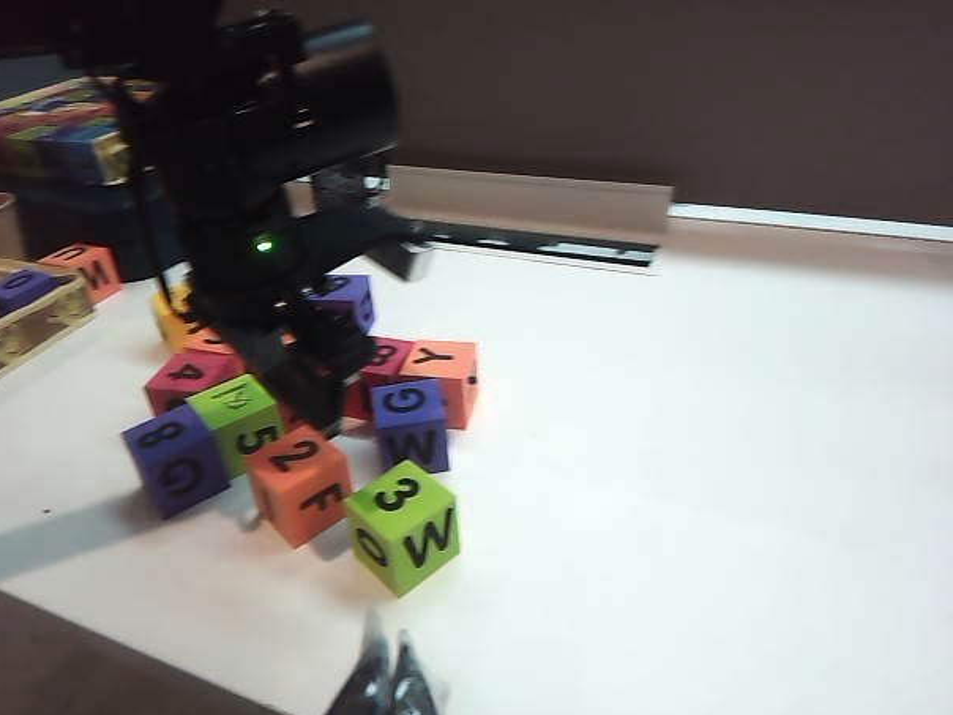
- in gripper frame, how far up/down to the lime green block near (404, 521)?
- The up/down offset of the lime green block near (404, 521) from the tool axis, in the gripper's own frame, is 21.1 cm down.
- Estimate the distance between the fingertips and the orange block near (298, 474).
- Straight-line range from the fingertips to the orange block near (298, 474): 37.9 cm.
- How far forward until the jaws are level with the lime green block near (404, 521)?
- The remaining forward travel before the fingers are even with the lime green block near (404, 521) is 25.2 cm.
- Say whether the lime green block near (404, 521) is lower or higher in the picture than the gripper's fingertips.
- The lime green block near (404, 521) is higher in the picture.
